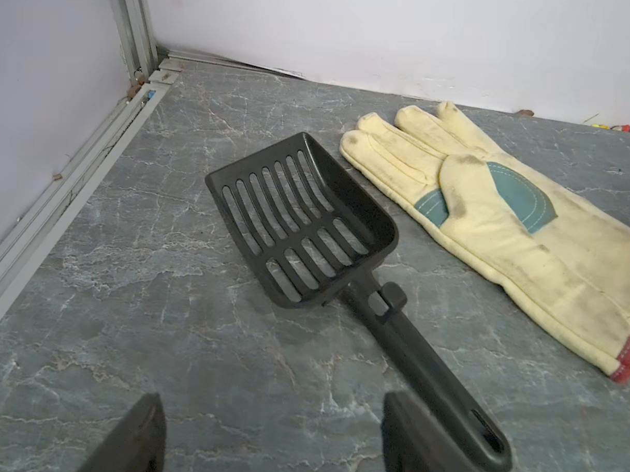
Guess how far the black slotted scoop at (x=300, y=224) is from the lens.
About 10.5 inches.
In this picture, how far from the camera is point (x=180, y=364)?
About 7.9 inches.
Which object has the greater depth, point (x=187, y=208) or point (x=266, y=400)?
Point (x=187, y=208).
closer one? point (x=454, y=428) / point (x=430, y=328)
Point (x=454, y=428).
